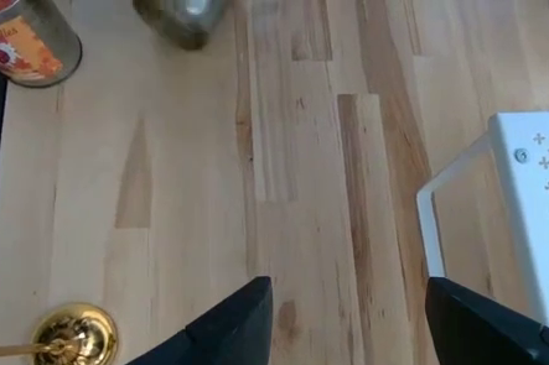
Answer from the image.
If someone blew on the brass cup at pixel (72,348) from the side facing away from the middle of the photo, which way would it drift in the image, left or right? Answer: right
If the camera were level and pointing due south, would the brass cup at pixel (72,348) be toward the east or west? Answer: east
